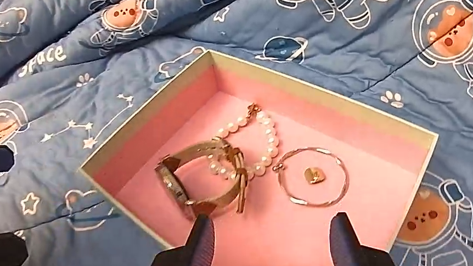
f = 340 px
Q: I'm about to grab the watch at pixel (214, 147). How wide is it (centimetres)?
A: 5.4 centimetres.
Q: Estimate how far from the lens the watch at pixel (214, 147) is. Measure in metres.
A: 0.252 metres.
